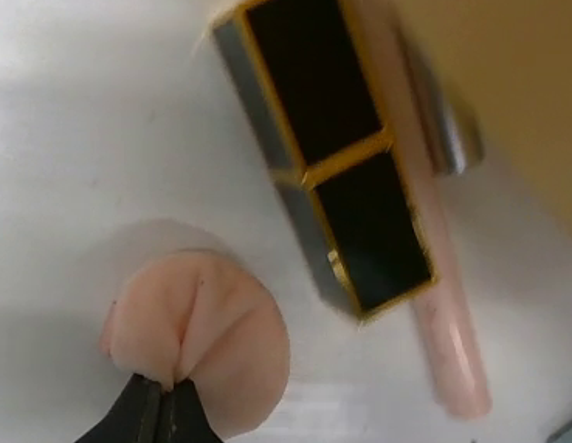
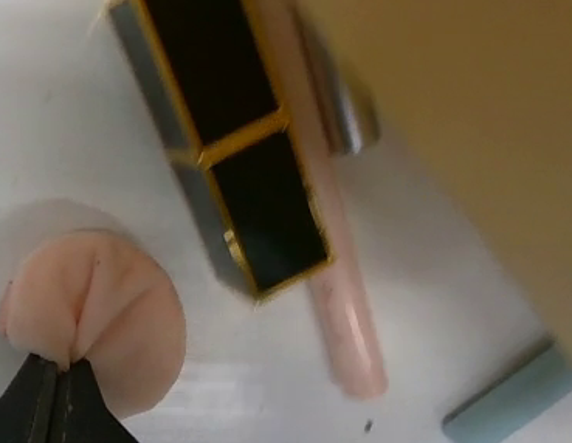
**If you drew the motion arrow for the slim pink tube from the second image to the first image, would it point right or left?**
right

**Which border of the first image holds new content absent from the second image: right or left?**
left

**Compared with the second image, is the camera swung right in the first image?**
no

